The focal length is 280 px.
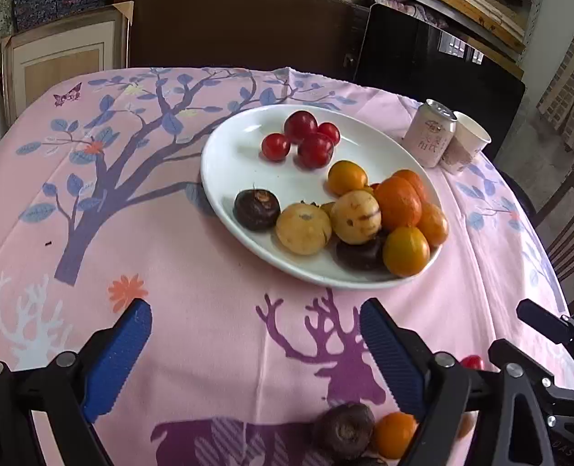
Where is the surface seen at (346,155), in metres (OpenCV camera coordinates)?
(0.076, -0.095, 0.336)

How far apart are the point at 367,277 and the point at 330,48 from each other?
3.331 ft

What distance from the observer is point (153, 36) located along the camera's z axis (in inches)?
29.58

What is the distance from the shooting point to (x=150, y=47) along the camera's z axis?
77.8 centimetres

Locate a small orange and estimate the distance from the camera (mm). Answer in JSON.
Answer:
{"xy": [393, 435], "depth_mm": 139}

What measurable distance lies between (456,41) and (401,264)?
1164mm

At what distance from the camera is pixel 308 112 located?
0.313 metres

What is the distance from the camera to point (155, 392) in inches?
5.79

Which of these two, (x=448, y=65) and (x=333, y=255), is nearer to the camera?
(x=333, y=255)

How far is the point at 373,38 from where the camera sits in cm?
80.5

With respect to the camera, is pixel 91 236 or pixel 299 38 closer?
pixel 91 236

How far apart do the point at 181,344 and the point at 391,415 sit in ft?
0.512

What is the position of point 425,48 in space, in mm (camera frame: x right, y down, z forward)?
(567, -703, 821)

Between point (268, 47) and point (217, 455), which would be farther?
point (268, 47)

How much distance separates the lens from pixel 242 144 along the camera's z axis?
11.44 inches

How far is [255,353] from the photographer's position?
18.0 cm

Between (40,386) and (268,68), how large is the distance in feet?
3.664

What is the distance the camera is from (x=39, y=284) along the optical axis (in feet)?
0.525
